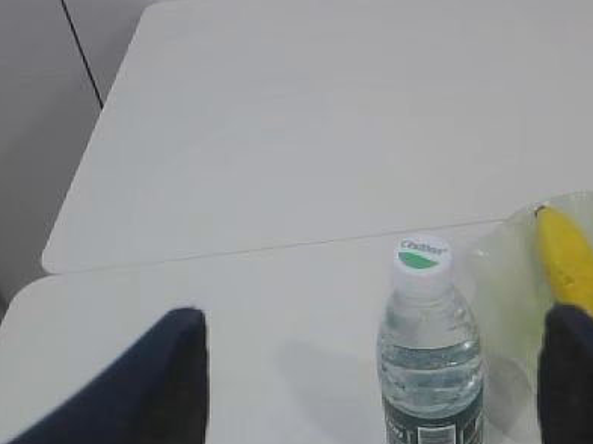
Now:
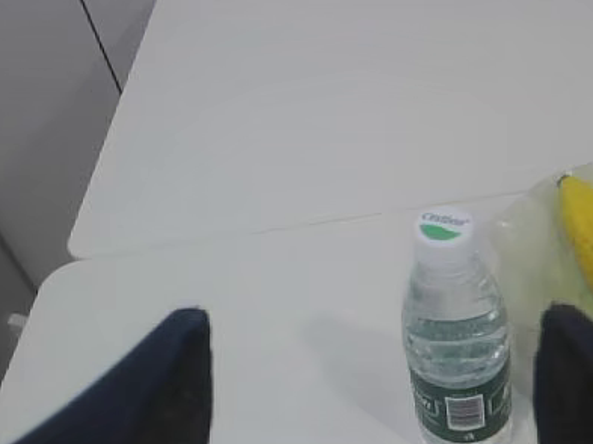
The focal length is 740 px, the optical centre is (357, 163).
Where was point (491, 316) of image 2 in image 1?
[465, 345]
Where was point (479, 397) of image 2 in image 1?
[451, 428]
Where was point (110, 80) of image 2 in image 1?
[92, 94]
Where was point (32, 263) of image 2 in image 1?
[3, 277]
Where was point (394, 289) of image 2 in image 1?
[370, 314]
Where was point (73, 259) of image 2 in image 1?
[46, 273]
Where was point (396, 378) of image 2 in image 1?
[369, 408]
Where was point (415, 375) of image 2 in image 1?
[388, 404]
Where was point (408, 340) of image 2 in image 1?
[382, 368]
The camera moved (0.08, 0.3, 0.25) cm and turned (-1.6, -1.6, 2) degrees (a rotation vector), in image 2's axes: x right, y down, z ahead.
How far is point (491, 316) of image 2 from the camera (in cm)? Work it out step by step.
Same point in image 1: (465, 345)
Lens distortion: small
With the camera's turn undone = (465, 345) rotated by (1.6, 1.6, -2) degrees = (491, 320)
Parallax in y = 320 - 316 = 4 px, too small to triangulate
Depth ~ 38.9 cm
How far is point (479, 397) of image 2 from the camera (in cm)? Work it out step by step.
Same point in image 1: (451, 428)
Lens distortion: small
With the camera's turn undone = (451, 428) rotated by (1.6, 1.6, -2) degrees = (480, 402)
Parallax in y = 402 - 397 = 5 px, too small to triangulate
Depth ~ 40.7 cm
